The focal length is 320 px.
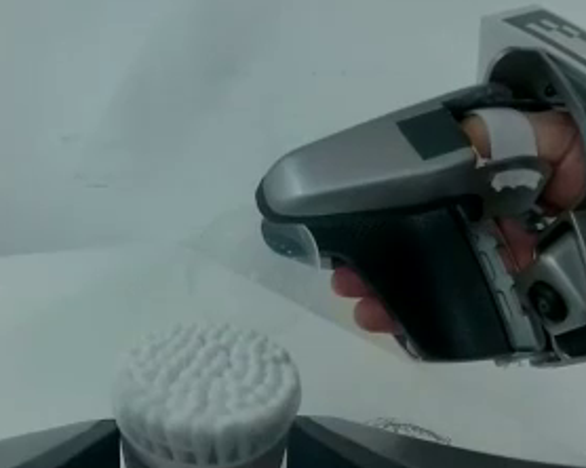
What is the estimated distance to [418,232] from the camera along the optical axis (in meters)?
0.13

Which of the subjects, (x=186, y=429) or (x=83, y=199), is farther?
(x=83, y=199)

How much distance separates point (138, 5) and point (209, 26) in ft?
0.58

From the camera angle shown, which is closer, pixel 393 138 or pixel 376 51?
pixel 393 138

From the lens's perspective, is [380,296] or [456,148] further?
[380,296]

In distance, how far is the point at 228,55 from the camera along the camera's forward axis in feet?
1.85

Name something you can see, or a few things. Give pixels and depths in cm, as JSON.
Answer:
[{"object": "container", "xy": [207, 452], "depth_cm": 6.8}]

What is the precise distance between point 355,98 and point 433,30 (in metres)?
0.20

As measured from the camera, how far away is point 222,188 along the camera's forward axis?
601 millimetres

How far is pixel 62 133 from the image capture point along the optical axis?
590 millimetres

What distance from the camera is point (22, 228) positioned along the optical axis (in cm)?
61.8

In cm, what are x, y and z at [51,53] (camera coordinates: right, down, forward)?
(-53.7, -44.6, 56.1)

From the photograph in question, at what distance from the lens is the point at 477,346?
0.432 feet

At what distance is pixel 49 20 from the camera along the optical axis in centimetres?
54.7

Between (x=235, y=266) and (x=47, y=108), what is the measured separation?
1.899 feet

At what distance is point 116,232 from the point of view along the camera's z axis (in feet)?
2.05

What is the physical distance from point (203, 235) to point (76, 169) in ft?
1.10

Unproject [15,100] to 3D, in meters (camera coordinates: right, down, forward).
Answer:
(-0.660, -0.357, 0.573)
